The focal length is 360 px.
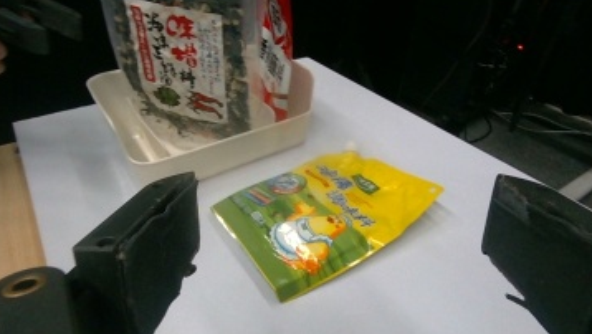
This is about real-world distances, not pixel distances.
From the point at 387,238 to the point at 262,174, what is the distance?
167mm

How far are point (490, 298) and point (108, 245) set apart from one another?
1.056ft

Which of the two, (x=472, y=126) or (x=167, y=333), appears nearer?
(x=167, y=333)

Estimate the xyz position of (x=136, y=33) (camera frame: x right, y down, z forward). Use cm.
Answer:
(-15.6, -13.1, 35.9)

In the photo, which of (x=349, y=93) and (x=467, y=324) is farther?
(x=349, y=93)

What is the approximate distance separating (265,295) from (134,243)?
249 mm

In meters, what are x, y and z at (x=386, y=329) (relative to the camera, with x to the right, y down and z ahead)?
(0.070, 0.127, 0.274)

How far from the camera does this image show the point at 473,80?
1.56 meters

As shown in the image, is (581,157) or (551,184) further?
(581,157)

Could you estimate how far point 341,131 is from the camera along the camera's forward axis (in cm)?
50.8

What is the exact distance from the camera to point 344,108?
0.56 meters

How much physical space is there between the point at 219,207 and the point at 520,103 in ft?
5.19

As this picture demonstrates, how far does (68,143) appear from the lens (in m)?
0.47

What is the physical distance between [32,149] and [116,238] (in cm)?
48.7

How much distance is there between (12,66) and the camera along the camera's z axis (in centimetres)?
104.5

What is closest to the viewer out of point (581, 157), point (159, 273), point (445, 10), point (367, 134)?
point (159, 273)

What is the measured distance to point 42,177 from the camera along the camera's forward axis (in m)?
0.41

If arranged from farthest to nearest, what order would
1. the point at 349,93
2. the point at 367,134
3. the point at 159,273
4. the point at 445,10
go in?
1. the point at 445,10
2. the point at 349,93
3. the point at 367,134
4. the point at 159,273

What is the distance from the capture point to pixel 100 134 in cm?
48.3

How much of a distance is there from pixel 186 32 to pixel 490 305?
1.188 ft

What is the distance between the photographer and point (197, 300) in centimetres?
29.3

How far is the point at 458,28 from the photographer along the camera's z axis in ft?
4.48

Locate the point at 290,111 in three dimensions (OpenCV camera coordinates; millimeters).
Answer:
(-7, -75, 490)
